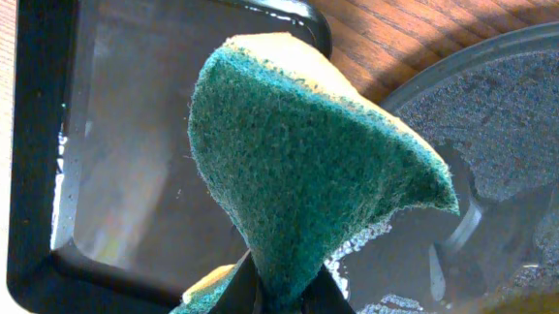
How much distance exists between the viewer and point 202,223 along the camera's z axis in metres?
0.26

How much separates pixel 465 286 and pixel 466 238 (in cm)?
4.4

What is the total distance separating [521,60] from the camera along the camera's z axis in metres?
0.21

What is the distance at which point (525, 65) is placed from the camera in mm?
207

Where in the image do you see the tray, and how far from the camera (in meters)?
(512, 103), 0.216 meters

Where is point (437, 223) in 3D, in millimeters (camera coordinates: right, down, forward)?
(124, 52, 245)

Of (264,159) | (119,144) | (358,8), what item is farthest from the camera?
(119,144)

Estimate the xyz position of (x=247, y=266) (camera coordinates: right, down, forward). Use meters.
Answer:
(-0.008, 0.028, 0.081)

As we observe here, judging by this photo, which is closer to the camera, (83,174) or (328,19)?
(328,19)

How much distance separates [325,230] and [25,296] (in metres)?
0.30

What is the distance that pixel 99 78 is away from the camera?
0.773 feet

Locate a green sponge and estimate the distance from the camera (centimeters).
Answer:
[308,161], 6.6 centimeters

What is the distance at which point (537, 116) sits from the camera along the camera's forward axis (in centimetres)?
21.7

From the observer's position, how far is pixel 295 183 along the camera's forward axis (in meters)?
0.07

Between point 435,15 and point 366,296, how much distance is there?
22.4cm

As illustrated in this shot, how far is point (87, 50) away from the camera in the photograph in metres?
0.23

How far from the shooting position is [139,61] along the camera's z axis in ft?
0.76

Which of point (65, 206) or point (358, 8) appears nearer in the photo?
point (358, 8)

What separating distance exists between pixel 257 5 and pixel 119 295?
0.27 meters
